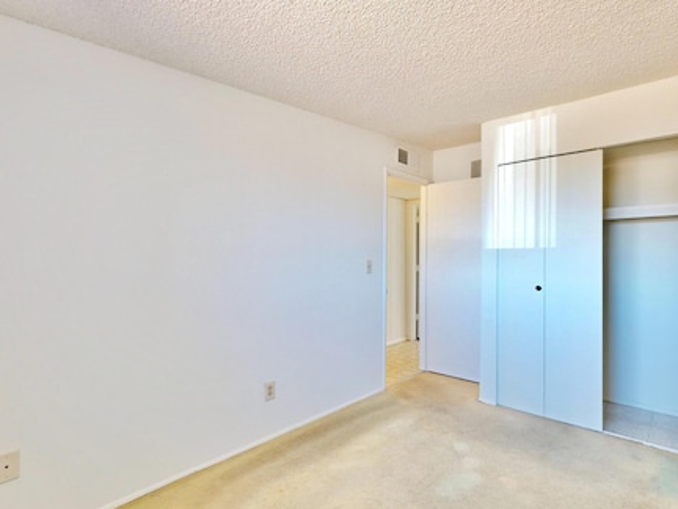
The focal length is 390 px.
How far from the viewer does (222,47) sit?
2060 millimetres

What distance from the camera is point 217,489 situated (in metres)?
2.12

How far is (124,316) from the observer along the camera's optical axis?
2.09m

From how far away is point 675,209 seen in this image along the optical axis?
264 centimetres

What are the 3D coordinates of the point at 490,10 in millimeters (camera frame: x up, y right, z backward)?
(1057, 662, -1664)

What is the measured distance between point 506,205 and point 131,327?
2.76 metres

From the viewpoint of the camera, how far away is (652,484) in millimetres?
1982

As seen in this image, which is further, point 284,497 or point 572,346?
point 572,346

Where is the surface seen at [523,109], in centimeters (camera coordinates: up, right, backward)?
(109, 140, -286)

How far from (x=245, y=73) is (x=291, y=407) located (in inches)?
87.8

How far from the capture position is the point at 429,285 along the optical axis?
404 centimetres

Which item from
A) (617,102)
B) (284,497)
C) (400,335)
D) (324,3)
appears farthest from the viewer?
(400,335)

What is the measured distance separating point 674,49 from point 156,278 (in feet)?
9.94

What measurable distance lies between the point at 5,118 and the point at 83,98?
0.33 meters

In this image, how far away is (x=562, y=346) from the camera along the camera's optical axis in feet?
9.19

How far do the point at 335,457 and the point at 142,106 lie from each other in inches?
90.4

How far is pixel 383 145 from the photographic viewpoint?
3.56m

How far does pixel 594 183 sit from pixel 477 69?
123 centimetres

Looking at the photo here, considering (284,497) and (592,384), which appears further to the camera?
(592,384)

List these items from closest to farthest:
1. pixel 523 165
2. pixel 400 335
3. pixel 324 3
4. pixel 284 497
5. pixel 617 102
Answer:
pixel 324 3 < pixel 284 497 < pixel 617 102 < pixel 523 165 < pixel 400 335

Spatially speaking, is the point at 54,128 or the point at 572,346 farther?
the point at 572,346

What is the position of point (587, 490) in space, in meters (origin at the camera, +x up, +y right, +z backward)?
(-1.23, 1.30, -1.95)

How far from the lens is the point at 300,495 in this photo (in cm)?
202
